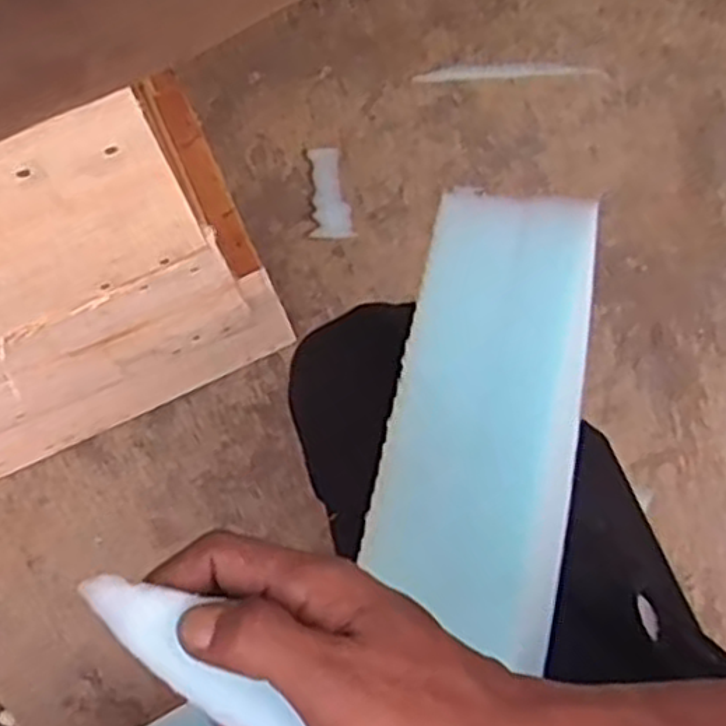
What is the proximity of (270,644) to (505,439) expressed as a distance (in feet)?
0.803

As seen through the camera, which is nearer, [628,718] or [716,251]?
[628,718]

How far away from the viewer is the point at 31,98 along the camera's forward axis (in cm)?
37.0

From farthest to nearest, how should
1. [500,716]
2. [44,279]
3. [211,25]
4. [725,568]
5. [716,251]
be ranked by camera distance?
[716,251], [725,568], [44,279], [211,25], [500,716]

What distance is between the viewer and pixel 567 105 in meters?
0.892

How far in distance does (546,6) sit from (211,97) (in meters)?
0.361

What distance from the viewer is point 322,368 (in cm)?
63.2

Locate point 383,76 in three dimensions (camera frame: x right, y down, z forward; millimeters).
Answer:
(22, -295, 911)

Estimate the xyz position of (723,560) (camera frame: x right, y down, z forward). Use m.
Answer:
(0.316, 0.173, 0.765)

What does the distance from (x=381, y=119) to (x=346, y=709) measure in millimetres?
710

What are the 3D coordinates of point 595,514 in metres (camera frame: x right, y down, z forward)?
(0.136, 0.088, 0.513)

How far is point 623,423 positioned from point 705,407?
0.254 feet

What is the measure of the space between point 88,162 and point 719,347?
628mm

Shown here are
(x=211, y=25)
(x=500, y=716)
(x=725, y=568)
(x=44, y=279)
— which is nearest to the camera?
(x=500, y=716)

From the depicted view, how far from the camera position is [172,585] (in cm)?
31.7

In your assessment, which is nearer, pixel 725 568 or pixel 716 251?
pixel 725 568

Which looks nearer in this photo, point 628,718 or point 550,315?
point 628,718

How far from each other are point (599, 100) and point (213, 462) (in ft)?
1.725

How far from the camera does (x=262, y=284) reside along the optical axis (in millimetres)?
689

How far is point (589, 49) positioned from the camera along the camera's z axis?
3.009ft

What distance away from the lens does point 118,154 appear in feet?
1.351

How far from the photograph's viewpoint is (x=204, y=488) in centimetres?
80.0

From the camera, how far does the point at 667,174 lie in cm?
86.6
